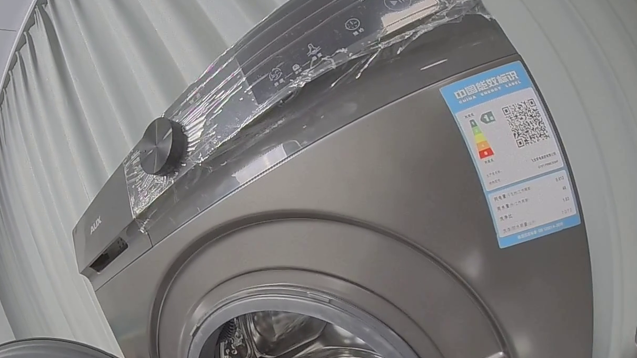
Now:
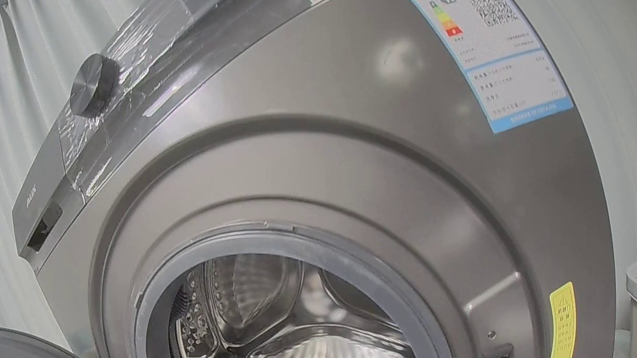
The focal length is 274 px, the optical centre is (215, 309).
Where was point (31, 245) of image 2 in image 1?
[93, 266]
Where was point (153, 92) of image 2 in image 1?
[220, 168]
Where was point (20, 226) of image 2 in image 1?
[83, 247]
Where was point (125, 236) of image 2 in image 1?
[185, 278]
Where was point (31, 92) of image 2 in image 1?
[75, 96]
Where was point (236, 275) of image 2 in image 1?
hidden
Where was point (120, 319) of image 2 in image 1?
[175, 341]
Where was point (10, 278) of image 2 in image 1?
[51, 271]
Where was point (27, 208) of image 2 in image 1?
[90, 234]
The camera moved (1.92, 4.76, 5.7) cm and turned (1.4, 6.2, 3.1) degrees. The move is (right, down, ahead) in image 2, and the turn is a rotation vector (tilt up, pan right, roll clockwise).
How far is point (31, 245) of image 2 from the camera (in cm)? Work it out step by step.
Same point in image 1: (93, 266)
Lens distortion: too large to triangulate
Depth by eye ≈ 35.8 cm
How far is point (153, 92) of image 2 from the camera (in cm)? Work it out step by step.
Same point in image 1: (220, 168)
Lens distortion: too large to triangulate
Depth by eye ≈ 17.7 cm
